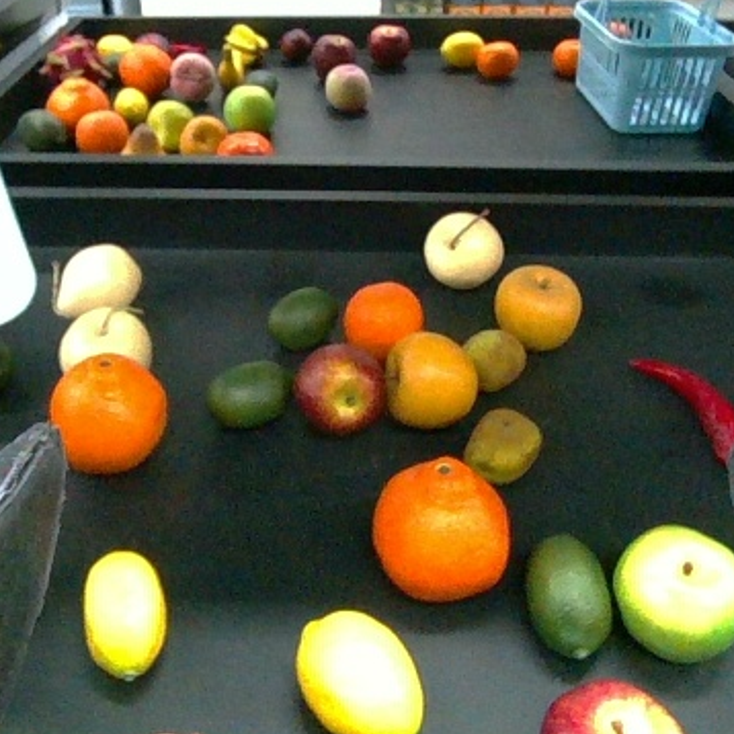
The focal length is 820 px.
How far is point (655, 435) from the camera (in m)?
0.710
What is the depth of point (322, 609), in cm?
57.0
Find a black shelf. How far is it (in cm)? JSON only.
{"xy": [265, 534], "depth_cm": 62.9}
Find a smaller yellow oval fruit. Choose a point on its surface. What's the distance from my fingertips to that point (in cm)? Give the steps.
Where the fingertips would meet: at (388, 457), depth: about 10.0 cm
Smaller yellow oval fruit: at (124, 609), depth: about 53.1 cm
Forward = object depth - fingertip depth = 53.1 - 10.0 = 43.1 cm
Right of the fingertips: about -13.9 cm
Down from the fingertips: about 19.7 cm
Distance = sqrt(forward^2 + right^2 + down^2) = sqrt(43.1^2 + (-13.9)^2 + 19.7^2) = 49.4 cm
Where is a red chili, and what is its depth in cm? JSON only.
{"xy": [712, 404], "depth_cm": 71.0}
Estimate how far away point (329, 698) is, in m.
0.491
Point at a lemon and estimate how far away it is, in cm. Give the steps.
Pixel: (363, 679)
Opposite edges: (308, 705), (414, 665)
Apparent size = sqrt((414 - 308)^2 + (705 - 665)^2) = 113 px
True size: about 6.9 cm
Distance from the camera = focal length * true size / apparent size = 820 * 6.9 / 113 = 50.1 cm
